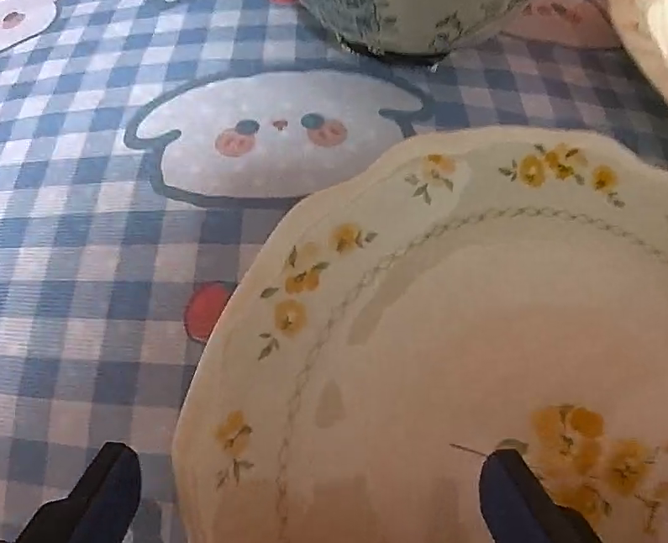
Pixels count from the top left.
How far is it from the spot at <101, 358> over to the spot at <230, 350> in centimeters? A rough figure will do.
6
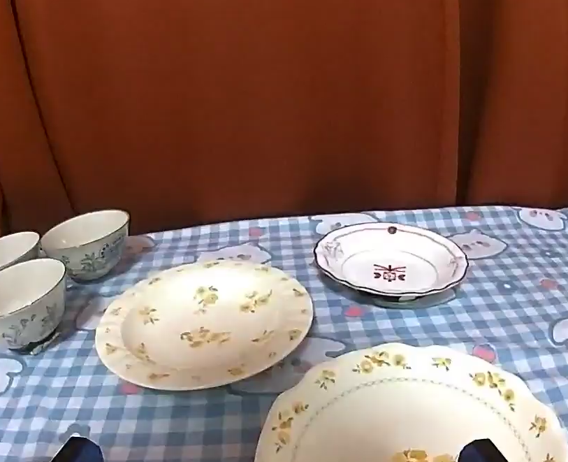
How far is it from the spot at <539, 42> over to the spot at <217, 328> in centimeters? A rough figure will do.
62
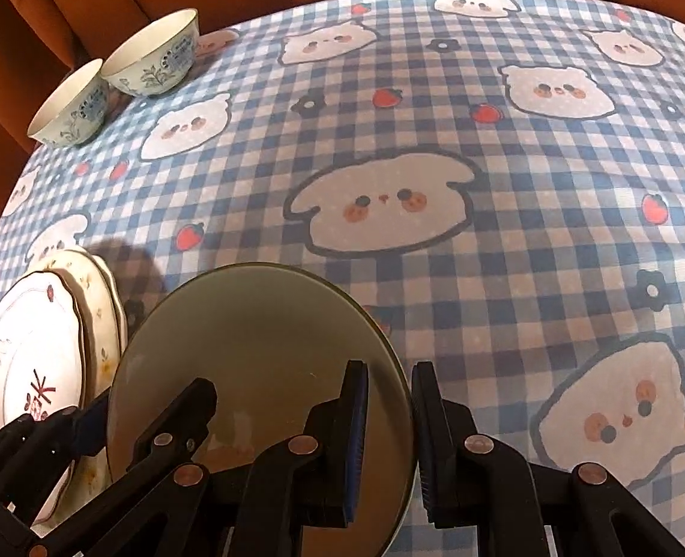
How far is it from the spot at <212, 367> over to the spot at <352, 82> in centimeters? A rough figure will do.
25
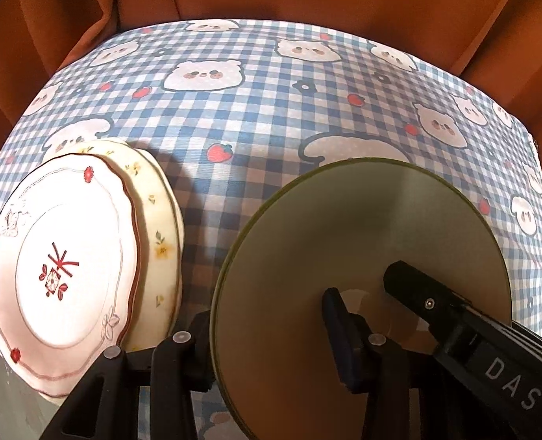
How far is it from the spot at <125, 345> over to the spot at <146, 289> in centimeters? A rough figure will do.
4
